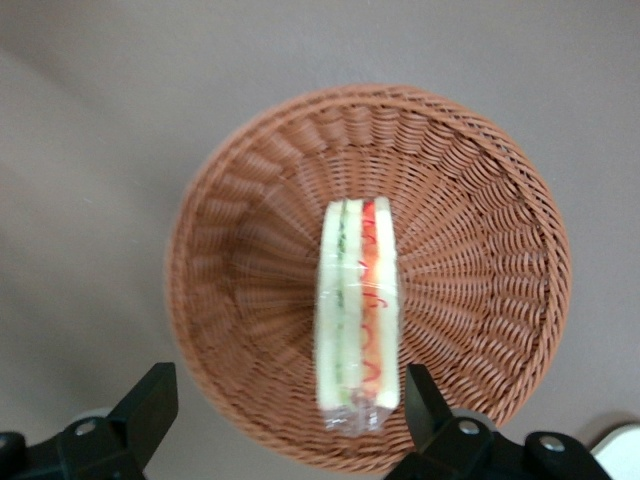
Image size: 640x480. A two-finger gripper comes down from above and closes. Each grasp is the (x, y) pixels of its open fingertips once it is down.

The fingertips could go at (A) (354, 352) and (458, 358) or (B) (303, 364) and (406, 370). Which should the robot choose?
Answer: B

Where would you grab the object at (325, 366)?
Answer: [[288, 348], [422, 368]]

